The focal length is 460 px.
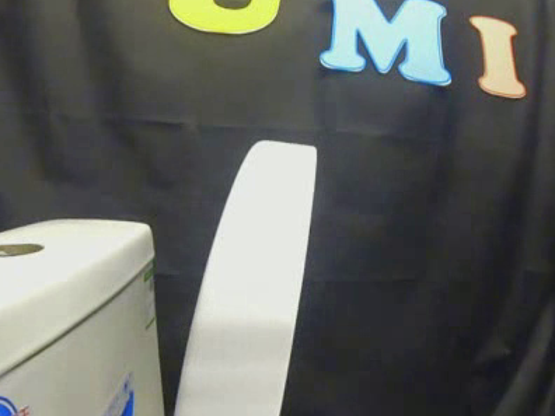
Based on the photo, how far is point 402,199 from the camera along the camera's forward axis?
103.7cm

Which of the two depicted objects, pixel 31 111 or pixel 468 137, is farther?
pixel 468 137

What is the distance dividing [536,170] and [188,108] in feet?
2.99

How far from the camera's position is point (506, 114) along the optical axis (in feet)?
3.71

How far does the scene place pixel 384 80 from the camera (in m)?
1.07

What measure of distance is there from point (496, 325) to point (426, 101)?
0.69 metres

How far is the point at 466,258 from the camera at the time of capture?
1069mm

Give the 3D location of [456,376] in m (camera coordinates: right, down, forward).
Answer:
(0.470, 0.490, 1.057)

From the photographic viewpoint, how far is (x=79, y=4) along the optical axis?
937 millimetres

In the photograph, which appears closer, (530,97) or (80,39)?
(80,39)

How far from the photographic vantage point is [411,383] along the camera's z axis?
1.03 m

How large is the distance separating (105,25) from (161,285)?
69.8 cm

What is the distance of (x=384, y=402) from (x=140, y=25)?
119.5 cm

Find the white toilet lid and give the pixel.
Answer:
(248,304)

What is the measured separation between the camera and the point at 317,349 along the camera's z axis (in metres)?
0.98

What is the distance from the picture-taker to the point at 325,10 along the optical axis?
107.1cm

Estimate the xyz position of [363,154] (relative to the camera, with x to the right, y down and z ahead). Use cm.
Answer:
(19.5, -14.2, 103.0)

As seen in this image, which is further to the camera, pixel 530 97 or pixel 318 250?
pixel 530 97
